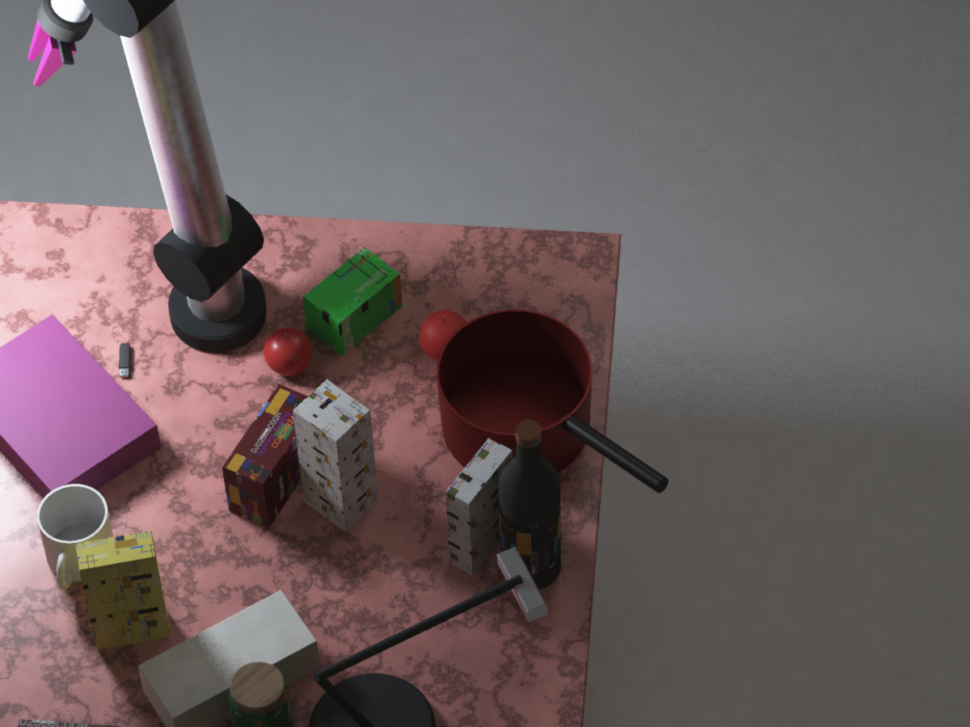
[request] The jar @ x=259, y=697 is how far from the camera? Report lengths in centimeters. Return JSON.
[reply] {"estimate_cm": 387}
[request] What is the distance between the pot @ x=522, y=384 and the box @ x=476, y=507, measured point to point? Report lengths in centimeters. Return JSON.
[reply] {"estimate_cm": 32}
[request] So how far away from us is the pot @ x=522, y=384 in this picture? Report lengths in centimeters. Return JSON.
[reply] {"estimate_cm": 428}
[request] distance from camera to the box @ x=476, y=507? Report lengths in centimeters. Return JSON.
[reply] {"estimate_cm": 400}
